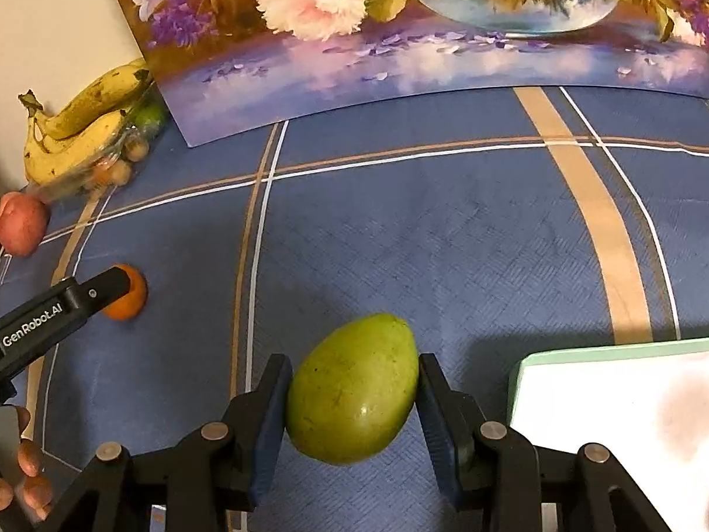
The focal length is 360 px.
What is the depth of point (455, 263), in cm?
18.2
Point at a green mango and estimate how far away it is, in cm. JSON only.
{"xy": [353, 387], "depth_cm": 9.5}
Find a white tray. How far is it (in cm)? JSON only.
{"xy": [615, 395], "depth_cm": 12.8}
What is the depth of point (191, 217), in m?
0.25
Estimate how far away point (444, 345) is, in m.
0.16
